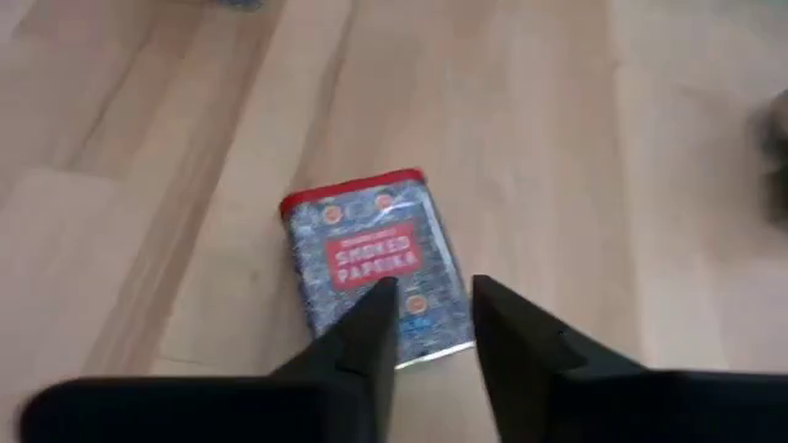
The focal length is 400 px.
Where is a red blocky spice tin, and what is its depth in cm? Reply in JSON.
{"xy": [365, 231], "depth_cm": 16.2}
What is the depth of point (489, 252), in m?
0.217
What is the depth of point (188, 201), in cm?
20.5
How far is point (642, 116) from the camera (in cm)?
27.0
